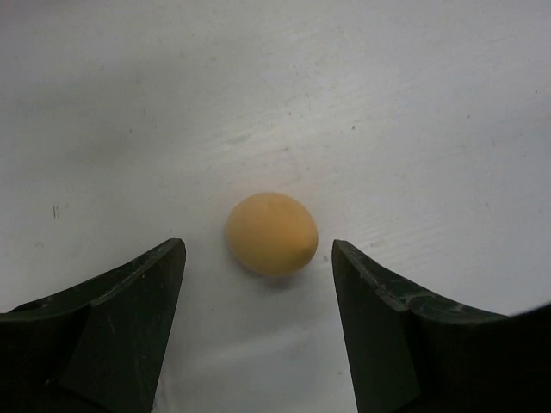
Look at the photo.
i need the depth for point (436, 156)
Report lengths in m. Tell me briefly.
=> 0.185 meters from the camera.
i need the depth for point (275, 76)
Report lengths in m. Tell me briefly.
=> 0.178 meters from the camera.
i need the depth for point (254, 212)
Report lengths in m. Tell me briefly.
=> 0.152 meters from the camera.
